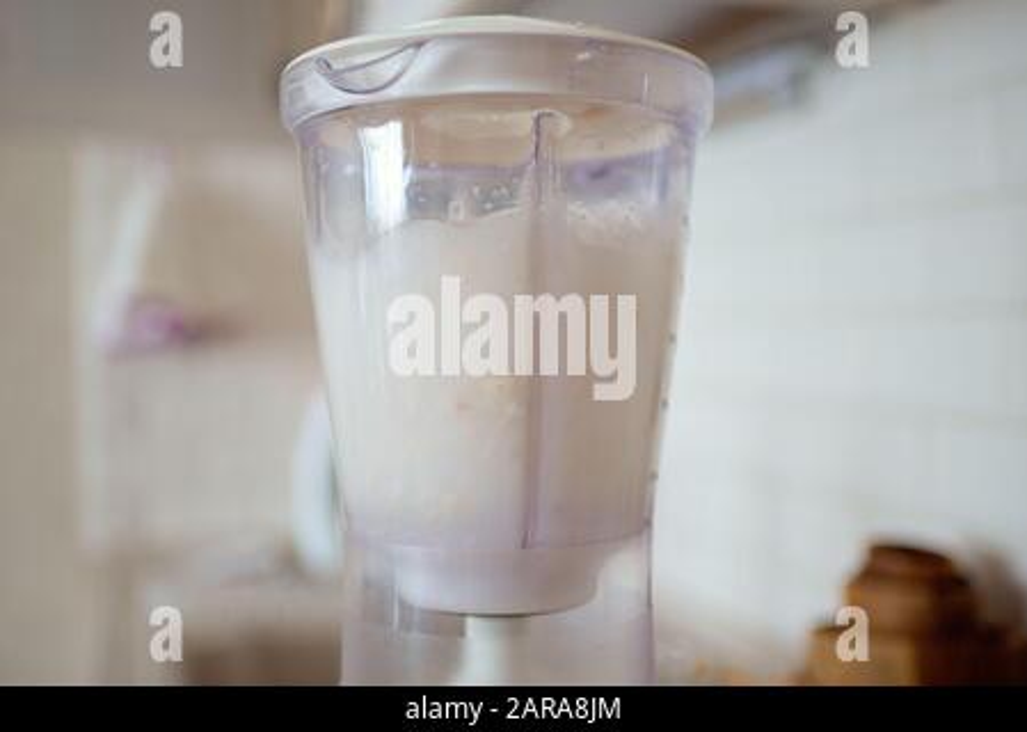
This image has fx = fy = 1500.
width (the blender) = 5 inches
width (the white liquid) = 5 inches
the blender lid located at column 492, row 67 measured length = 6 inches
measured distance the blender lid located at column 492, row 67 to the white liquid located at column 495, row 424 = 5 inches
